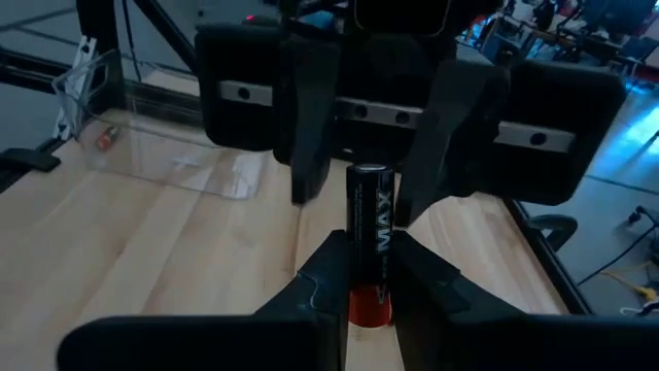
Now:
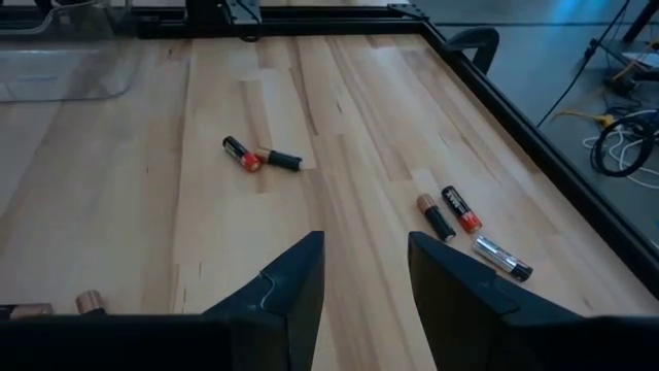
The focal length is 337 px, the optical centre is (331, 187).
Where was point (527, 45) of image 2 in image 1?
hidden
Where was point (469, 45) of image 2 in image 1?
[548, 227]
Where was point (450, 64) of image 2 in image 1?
[527, 237]
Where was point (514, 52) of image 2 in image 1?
hidden
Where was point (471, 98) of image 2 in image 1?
[546, 282]
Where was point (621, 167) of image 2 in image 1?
out of view
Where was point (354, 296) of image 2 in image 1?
out of view
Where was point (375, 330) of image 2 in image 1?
out of view
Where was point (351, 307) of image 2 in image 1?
out of view
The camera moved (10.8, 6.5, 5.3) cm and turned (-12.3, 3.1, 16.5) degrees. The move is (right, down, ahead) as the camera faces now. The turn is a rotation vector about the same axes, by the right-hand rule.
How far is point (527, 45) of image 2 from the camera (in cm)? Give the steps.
Match in image 1: hidden, so can't triangulate
Depth ≈ 261.5 cm
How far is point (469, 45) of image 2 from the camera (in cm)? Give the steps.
Match in image 1: (548, 227)
Lens distortion: small
With the camera's turn undone = (548, 227) rotated by (12.3, -3.1, -16.5) degrees = (519, 95)
Shift in x = 519 - 469 = 50 px
Pixels from centre = 519 - 331 = 188 px
Depth = (focal length × move right - pixels from centre × move ahead) / shift = (337 × 10.8 - 188 × 5.3) / 50 = (3639.6 - 996.4) / 50 = 2643.2 / 50 = 52.9 cm
